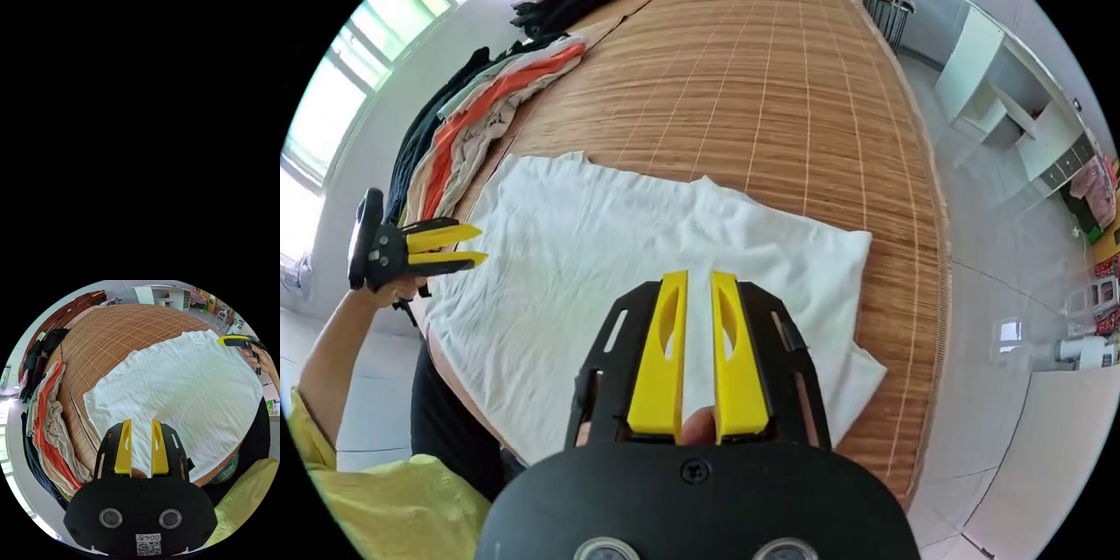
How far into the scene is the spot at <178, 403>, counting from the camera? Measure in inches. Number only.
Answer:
7.7
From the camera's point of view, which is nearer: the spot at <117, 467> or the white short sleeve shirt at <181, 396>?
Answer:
spot at <117, 467>
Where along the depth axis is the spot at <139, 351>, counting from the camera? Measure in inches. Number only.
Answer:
8.3
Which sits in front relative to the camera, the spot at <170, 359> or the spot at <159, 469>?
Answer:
spot at <159, 469>
